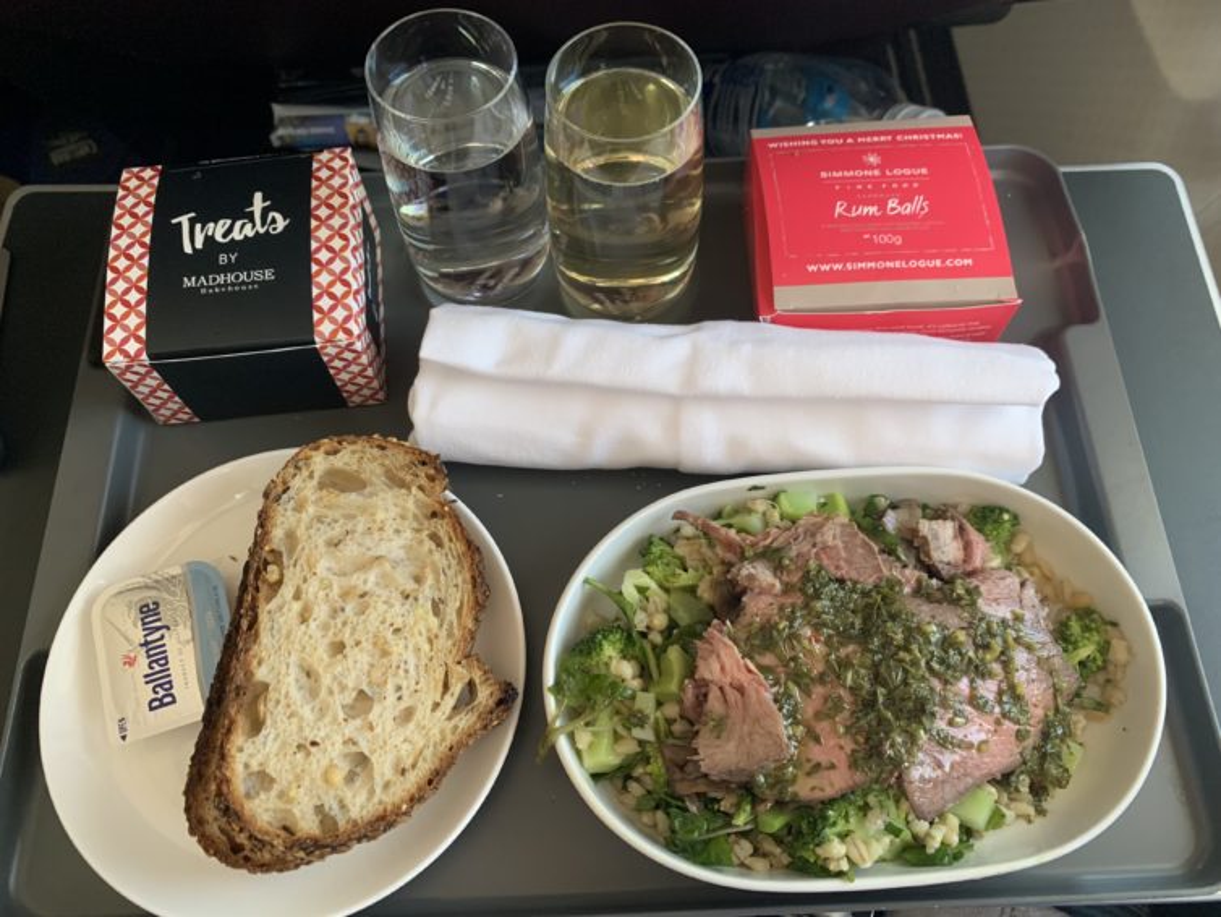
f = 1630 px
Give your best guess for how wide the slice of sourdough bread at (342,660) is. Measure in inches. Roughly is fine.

roughly 3 inches

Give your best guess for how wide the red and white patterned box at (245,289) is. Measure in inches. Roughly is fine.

roughly 3 inches

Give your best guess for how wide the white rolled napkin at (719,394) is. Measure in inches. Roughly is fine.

roughly 2 inches

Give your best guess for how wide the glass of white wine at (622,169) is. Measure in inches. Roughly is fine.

roughly 2 inches

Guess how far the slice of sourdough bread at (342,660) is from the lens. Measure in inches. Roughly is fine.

roughly 19 inches

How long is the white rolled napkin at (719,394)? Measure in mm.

roughly 206 millimeters

